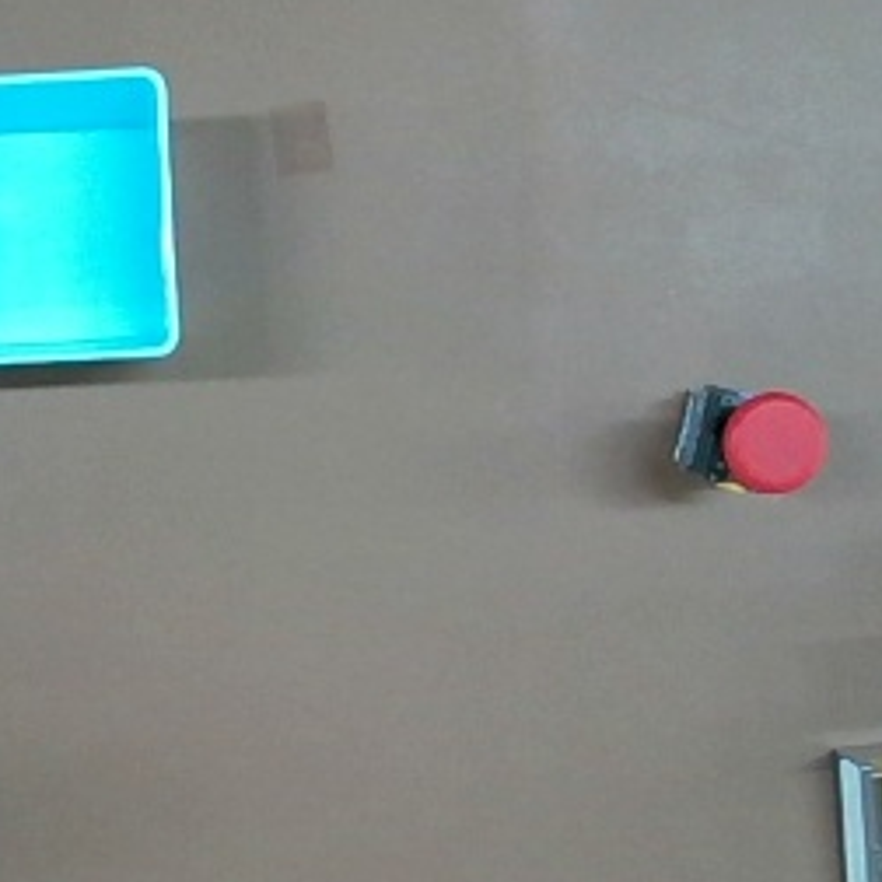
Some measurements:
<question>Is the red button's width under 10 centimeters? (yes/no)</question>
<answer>Yes.</answer>
